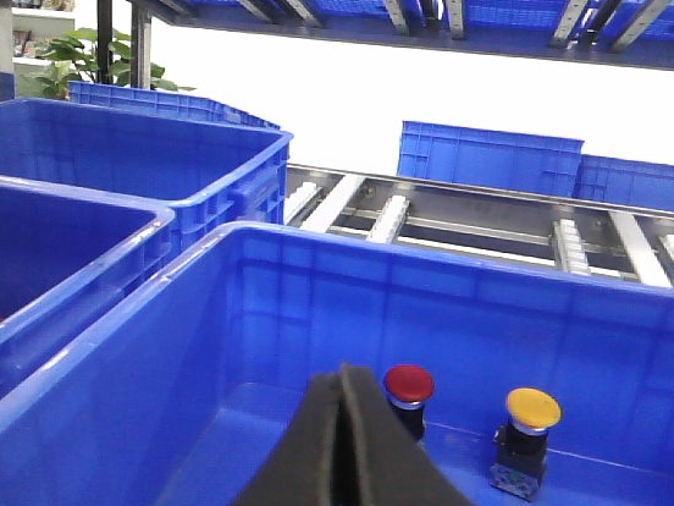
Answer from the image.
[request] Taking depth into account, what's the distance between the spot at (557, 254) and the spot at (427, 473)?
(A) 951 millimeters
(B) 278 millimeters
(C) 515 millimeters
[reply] (A)
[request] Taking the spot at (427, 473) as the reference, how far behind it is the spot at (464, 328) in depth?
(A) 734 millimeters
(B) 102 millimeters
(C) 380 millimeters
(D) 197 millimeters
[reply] (C)
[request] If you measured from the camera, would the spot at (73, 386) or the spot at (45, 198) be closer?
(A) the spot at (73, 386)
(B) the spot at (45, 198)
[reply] (A)
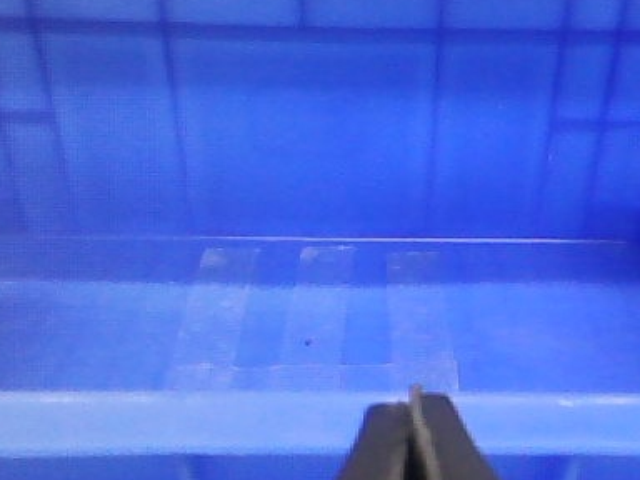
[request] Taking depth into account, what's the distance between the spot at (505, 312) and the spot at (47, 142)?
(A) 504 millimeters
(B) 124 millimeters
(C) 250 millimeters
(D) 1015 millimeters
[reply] (C)
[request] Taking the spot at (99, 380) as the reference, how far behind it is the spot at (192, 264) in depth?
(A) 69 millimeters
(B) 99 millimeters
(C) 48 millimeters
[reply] (A)
